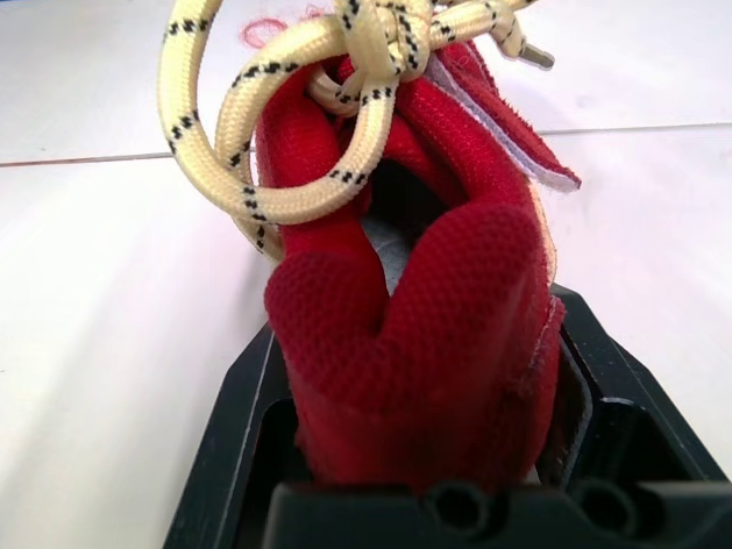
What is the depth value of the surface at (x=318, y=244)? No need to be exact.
6 centimetres

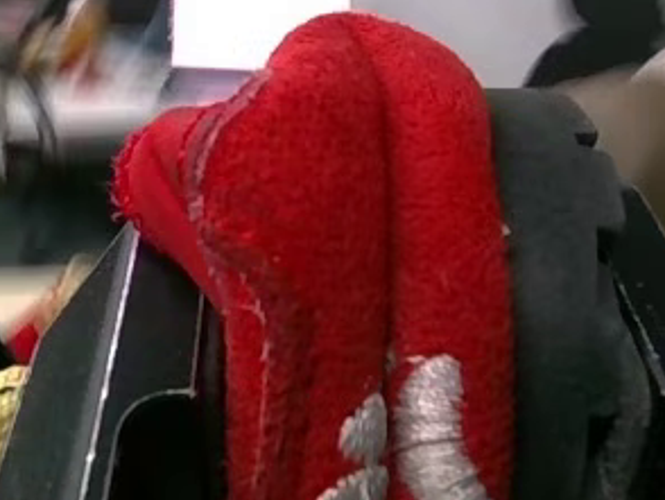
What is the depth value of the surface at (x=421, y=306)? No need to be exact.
6 centimetres

